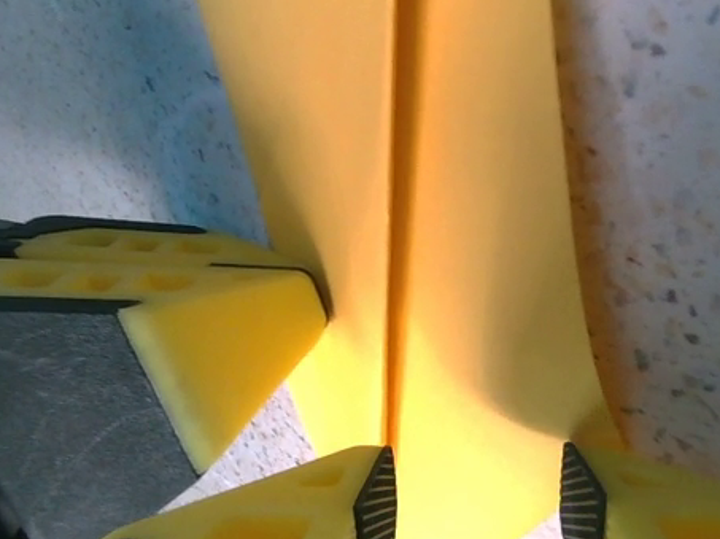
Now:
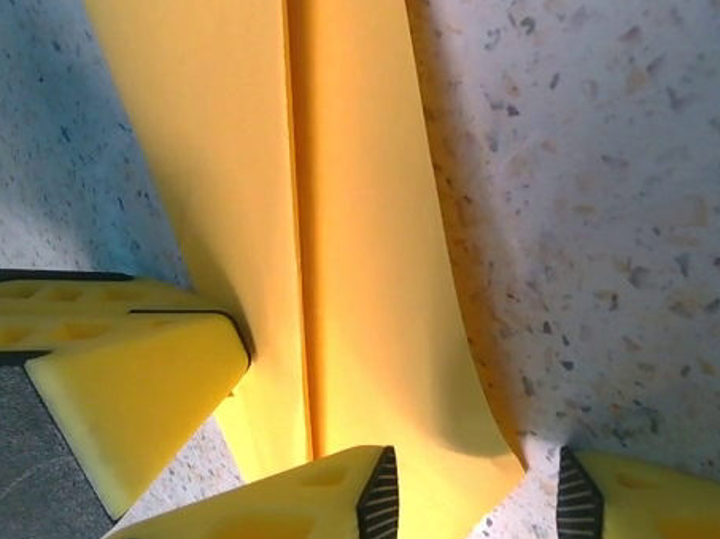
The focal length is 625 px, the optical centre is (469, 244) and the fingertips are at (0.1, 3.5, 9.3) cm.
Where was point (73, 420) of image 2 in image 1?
[162, 372]
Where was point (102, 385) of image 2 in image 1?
[190, 338]
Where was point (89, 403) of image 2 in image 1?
[178, 355]
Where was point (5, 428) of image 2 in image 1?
[96, 377]
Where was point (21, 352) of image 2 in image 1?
[110, 300]
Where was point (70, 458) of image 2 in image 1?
[158, 410]
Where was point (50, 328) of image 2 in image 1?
[133, 278]
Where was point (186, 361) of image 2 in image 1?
[267, 314]
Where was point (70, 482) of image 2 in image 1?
[158, 434]
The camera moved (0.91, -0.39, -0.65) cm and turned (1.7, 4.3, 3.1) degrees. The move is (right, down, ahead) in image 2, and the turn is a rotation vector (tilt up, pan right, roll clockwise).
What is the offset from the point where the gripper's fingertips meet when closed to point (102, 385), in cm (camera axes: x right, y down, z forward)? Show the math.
Match in image 1: (190, 338)
Lens distortion: small
With the camera's turn undone = (190, 338) rotated by (-1.7, -4.3, -3.1) degrees = (136, 378)
Shift in x = 136 - 102 = 34 px
Pixels from centre = 136 - 469 = -333 px
Depth = (focal length * move right - pixels from centre * move ahead) / shift = (625 * 0.91 - (-333) * (-0.65)) / 34 = (568.75 - 216.45) / 34 = 352.3 / 34 = 10.4 cm
Right of the camera = (x - centre x) * depth / focal length = (102 - 469) * 10.4 / 625 = -6.1 cm
Down from the camera = (y - centre y) * depth / focal length = (385 - 244) * 10.4 / 625 = 2.3 cm
From the fingertips = (right, down, depth) - fingertips = (-6.1, 2.3, 10.4) - (0.1, 3.5, 9.3) = (-6.2, -1.2, 1.1) cm
Would closing now pinch that exact spot? no
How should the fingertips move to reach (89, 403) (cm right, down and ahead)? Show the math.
Match in image 1: (178, 355)
Lens distortion: too large to triangulate
Depth ~ 11.2 cm
Right of the camera = (x - centre x) * depth / focal length = (89 - 469) * 11.2 / 625 = -6.8 cm
Down from the camera = (y - centre y) * depth / focal length = (403 - 244) * 11.2 / 625 = 2.8 cm
From the fingertips = (right, down, depth) - fingertips = (-6.8, 2.8, 11.2) - (0.1, 3.5, 9.3) = (-6.9, -0.7, 1.9) cm
Would closing now pinch that exact spot? no
